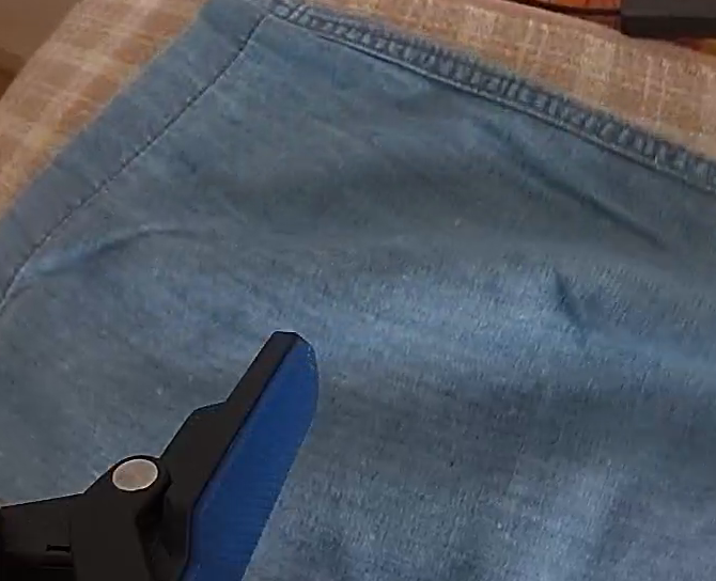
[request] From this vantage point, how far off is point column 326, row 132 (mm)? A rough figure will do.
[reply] Looks like 208 millimetres.
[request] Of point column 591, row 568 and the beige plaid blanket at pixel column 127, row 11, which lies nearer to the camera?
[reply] Pretty sure it's point column 591, row 568.
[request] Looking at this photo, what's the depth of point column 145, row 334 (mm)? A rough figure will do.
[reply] I'd estimate 184 millimetres.
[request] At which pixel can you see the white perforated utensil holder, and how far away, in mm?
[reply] I can't see the white perforated utensil holder here.
